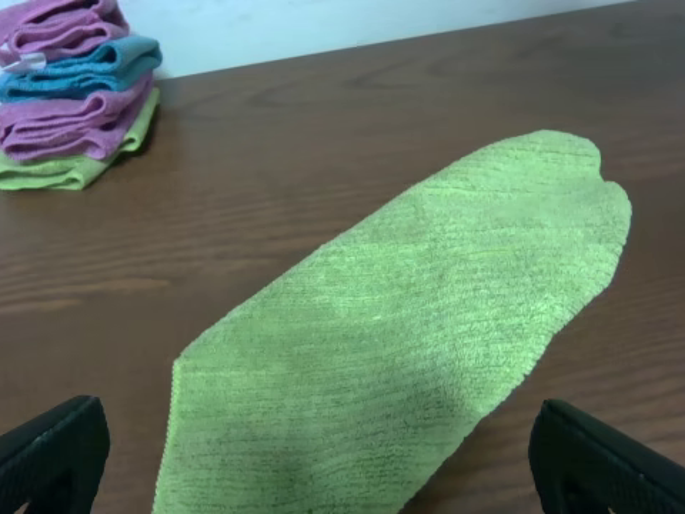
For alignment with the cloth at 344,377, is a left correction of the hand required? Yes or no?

no

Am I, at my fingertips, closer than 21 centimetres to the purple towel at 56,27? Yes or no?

no

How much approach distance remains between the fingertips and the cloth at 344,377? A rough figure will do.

13 centimetres

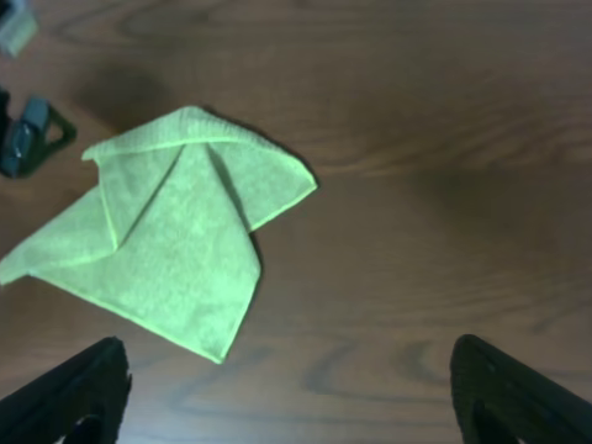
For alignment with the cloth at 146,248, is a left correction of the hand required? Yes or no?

yes

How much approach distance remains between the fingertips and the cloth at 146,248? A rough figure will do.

31 centimetres

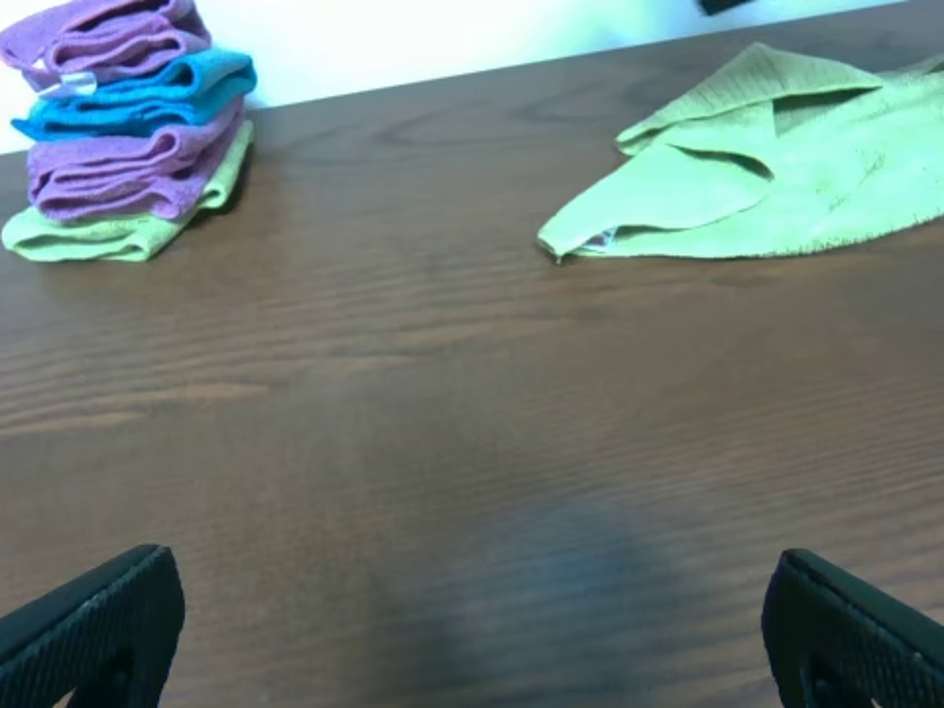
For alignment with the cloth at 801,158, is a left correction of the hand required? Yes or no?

no

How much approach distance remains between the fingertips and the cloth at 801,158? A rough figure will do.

35 centimetres

